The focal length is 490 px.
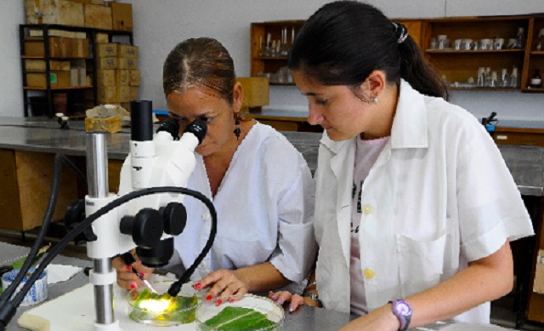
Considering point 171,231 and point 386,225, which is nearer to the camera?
point 171,231

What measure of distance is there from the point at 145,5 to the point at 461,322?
21.6ft

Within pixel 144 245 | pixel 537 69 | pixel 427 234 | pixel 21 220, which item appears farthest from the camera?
pixel 537 69

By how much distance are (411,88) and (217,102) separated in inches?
19.5

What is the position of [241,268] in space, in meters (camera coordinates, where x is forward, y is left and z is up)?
(1.31, 0.08, -0.27)

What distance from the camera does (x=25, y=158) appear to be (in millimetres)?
3387

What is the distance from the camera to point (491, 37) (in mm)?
4957

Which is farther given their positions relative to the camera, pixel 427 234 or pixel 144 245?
pixel 427 234

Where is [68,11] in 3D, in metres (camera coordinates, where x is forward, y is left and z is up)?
(5.61, 2.32, 1.75)

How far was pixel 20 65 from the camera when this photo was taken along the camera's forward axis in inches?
228

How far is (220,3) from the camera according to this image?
6.25m

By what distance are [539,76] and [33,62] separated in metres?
5.40

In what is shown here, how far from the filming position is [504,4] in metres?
4.92

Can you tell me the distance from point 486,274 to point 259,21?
5424 millimetres

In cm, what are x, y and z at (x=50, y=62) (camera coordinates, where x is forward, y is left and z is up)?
(556, 250, 116)

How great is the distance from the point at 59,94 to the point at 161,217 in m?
5.73

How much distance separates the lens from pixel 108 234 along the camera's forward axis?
26.0 inches

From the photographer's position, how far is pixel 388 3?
17.7ft

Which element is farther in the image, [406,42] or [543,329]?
[543,329]

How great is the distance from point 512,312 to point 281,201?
1980 mm

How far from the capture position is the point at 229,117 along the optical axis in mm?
1363

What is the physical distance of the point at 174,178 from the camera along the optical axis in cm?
70

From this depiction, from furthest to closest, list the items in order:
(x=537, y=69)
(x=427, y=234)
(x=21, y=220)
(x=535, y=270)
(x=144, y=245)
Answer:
1. (x=537, y=69)
2. (x=21, y=220)
3. (x=535, y=270)
4. (x=427, y=234)
5. (x=144, y=245)
